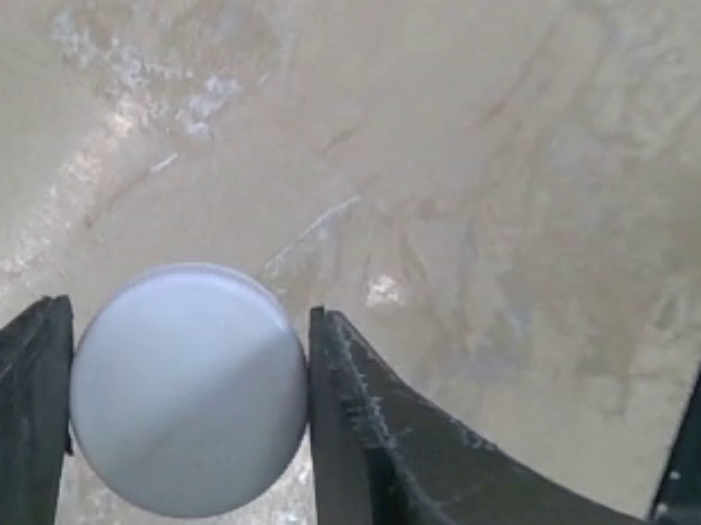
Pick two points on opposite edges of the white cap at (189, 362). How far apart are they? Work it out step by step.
Real size ≈ 3.8 cm
Edges: (189, 265), (189, 517)
Size in pixels = 517 - 265 = 252 px
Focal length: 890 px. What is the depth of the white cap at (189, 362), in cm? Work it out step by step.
Depth = focal length * real size / size in pixels = 890 * 3.8 / 252 = 13.4 cm
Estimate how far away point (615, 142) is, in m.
0.384
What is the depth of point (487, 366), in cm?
33.8
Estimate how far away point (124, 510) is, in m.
0.293
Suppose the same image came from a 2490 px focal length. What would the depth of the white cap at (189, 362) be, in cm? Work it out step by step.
Depth = focal length * real size / size in pixels = 2490 * 3.8 / 252 = 37.5 cm
